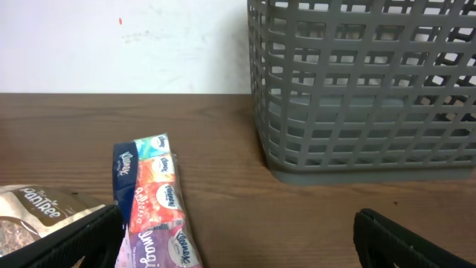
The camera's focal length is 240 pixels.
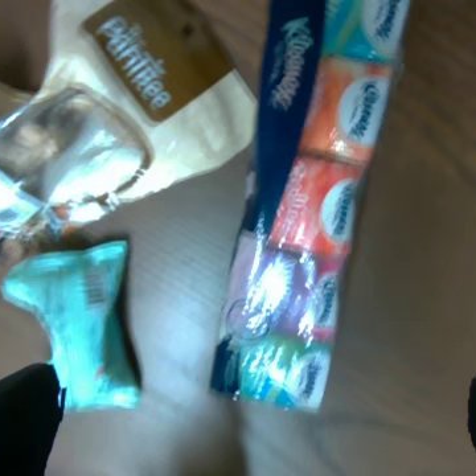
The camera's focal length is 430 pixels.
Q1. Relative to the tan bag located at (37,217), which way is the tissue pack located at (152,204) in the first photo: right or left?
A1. Right.

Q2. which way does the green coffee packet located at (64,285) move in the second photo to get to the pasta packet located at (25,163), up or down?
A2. Up.

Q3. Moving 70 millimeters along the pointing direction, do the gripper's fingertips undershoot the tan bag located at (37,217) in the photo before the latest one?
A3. Yes.

